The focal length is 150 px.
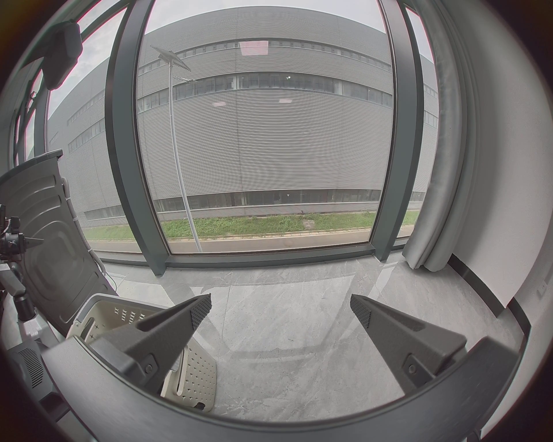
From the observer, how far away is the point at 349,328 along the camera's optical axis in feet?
1.676

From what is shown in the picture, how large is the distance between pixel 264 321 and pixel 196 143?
2.833 feet

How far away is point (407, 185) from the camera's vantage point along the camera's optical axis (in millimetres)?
628

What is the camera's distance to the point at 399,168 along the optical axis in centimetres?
65.8

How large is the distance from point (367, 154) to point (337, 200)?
0.309 m

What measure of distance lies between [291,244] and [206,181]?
0.610m

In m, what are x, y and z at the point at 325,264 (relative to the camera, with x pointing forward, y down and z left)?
(0.875, 0.269, -0.300)

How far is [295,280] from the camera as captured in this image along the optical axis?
0.774 m

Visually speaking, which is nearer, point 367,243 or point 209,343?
point 209,343

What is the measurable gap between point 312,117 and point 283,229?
2.004 ft

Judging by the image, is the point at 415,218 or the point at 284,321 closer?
the point at 284,321

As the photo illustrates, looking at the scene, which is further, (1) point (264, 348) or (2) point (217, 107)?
(2) point (217, 107)

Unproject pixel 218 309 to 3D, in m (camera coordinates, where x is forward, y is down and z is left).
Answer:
(0.610, 0.413, 0.270)

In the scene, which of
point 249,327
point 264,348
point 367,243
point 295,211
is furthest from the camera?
point 367,243

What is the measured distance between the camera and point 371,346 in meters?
0.421

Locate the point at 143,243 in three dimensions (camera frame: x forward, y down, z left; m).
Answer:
(0.647, 0.127, 0.728)

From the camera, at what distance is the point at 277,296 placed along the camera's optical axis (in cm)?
68.7

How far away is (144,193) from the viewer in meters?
0.650

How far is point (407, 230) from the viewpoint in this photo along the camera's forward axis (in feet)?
3.167

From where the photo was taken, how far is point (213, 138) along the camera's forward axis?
61.4 centimetres

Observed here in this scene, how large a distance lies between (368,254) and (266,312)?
76.7 centimetres

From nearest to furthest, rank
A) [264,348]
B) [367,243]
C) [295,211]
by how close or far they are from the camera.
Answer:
[264,348] < [295,211] < [367,243]

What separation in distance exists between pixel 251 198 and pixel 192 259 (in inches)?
21.16
